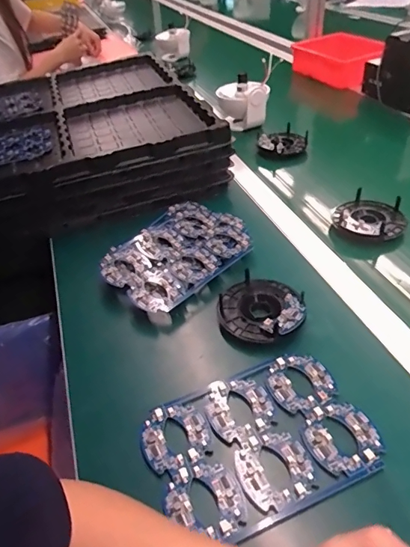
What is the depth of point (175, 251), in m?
0.596
